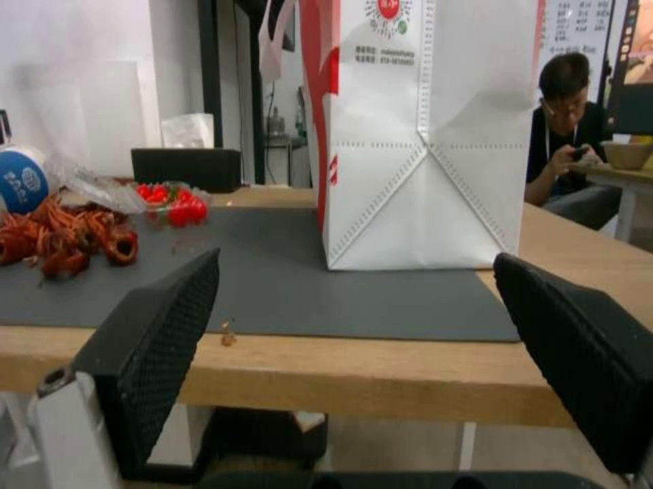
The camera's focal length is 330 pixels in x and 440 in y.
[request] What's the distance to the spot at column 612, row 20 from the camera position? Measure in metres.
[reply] 2.342 m
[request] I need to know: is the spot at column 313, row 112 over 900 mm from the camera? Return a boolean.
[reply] False
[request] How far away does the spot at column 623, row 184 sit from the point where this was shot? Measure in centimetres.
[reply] 112.7 cm
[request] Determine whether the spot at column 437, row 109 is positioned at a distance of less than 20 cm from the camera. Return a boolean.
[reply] False
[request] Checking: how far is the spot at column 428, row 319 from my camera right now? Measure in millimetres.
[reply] 250 mm
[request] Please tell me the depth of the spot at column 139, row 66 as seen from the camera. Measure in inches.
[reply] 32.6 in
